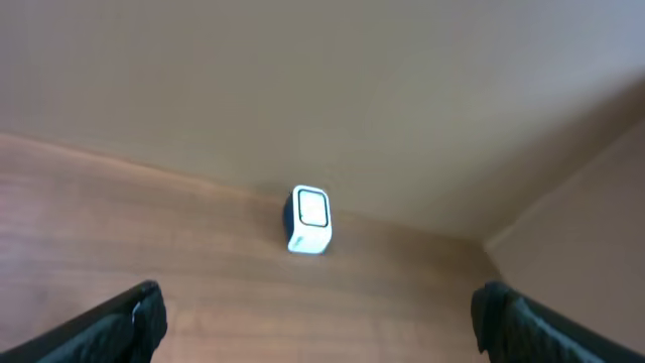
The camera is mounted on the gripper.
pixel (x=620, y=95) depth value: 748 mm
pixel (x=428, y=309) camera depth: 748 mm
pixel (x=300, y=65)-pixel (x=479, y=199) closer to camera: Pixel (x=300, y=65)
measured depth of pixel (x=153, y=68): 531 mm
measured depth of pixel (x=376, y=110): 665 mm
camera-to-pixel (x=529, y=207) distance: 990 mm
spatial distance pixel (x=479, y=199) to pixel (x=529, y=207): 195 mm
